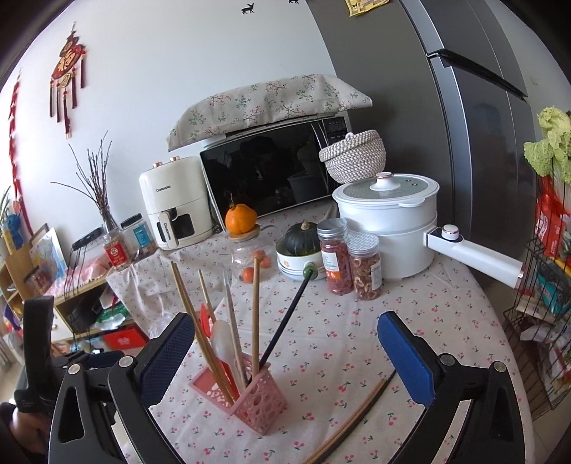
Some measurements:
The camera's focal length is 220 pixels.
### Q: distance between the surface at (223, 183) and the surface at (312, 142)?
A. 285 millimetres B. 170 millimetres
A.

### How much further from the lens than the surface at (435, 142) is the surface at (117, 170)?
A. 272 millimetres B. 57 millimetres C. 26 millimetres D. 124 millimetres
A.

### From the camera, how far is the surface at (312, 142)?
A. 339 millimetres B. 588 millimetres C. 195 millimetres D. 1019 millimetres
B.

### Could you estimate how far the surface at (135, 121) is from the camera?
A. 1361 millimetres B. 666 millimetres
B.

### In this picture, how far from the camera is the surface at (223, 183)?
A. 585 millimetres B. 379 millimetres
A.

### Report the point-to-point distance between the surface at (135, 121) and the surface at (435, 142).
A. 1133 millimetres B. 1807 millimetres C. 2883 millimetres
A.

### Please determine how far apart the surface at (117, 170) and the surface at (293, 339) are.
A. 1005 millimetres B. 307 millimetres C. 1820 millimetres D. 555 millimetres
A.

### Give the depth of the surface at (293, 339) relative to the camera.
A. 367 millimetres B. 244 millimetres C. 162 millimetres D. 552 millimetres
A.

